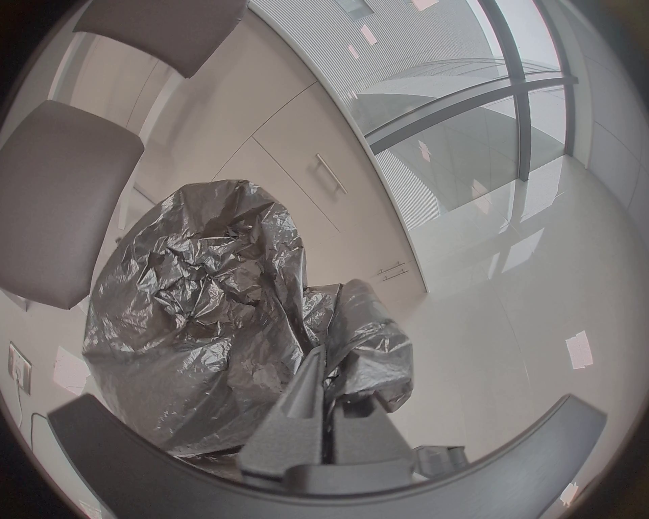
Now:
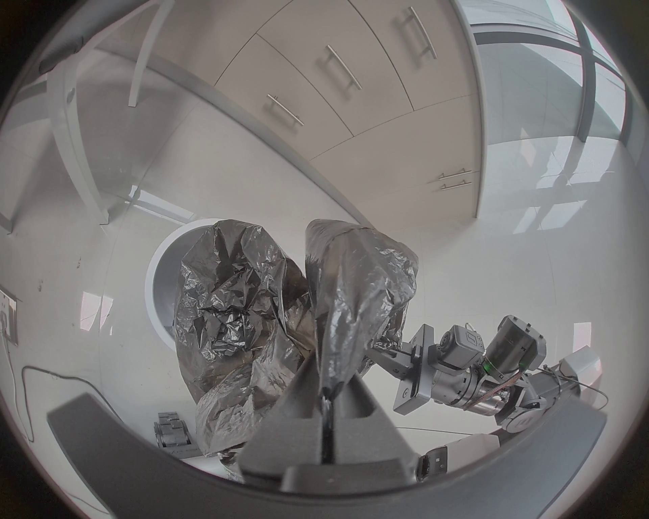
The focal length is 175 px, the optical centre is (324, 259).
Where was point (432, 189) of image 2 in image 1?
[376, 281]
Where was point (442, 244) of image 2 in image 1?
[399, 322]
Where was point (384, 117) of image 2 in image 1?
[317, 240]
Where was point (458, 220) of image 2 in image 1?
[411, 297]
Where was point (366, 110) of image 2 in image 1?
[302, 238]
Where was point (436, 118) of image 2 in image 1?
[360, 234]
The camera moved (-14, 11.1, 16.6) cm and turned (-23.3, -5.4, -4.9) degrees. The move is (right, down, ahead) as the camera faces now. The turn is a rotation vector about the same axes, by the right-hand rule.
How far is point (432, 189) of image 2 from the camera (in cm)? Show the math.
Same point in image 1: (376, 281)
Lens distortion: too large to triangulate
Depth ≈ 72.6 cm
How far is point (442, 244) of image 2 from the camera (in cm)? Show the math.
Same point in image 1: (399, 322)
Lens distortion: too large to triangulate
Depth ≈ 95.4 cm
